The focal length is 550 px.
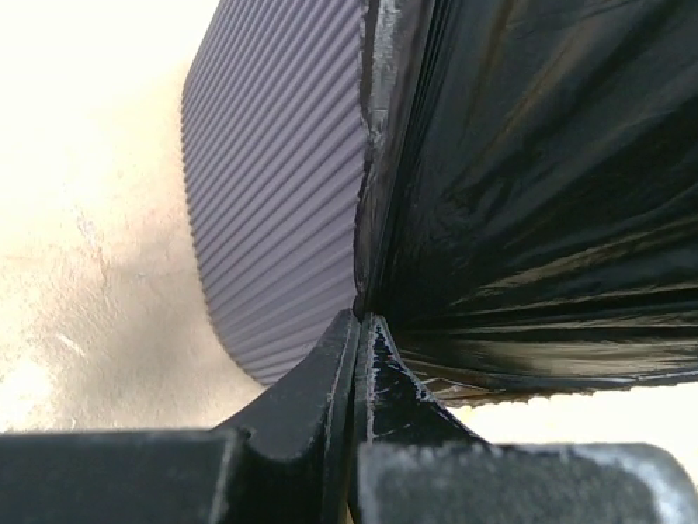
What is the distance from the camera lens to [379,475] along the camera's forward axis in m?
0.033

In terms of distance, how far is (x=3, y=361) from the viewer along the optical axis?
198 mm

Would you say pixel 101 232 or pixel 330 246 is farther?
pixel 101 232

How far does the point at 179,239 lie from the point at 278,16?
0.114 m

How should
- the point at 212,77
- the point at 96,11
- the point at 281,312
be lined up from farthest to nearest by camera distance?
1. the point at 96,11
2. the point at 212,77
3. the point at 281,312

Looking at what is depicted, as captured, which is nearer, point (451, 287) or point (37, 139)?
point (451, 287)

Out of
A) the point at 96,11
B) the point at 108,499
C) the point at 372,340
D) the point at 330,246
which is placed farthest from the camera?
the point at 96,11

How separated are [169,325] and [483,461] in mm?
216

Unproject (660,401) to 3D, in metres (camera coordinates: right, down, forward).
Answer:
(0.246, 0.110, 0.416)

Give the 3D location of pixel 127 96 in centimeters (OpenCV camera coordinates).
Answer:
(-10.1, -7.6, 25.4)

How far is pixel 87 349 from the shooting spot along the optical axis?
214 millimetres

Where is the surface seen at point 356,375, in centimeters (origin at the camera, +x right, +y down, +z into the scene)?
(0.1, 2.1, 10.1)

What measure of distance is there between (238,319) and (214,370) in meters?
0.033

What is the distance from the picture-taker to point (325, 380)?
99mm

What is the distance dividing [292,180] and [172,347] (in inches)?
4.10

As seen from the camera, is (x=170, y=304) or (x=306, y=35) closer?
(x=306, y=35)

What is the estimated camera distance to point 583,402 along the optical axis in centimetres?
36.2

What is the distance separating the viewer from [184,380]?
0.751ft

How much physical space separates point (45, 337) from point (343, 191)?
0.442 feet

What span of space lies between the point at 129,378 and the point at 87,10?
169mm

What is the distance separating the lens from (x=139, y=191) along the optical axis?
24.3 centimetres

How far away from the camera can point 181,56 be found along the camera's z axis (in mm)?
276

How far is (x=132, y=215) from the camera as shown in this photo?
23.8cm
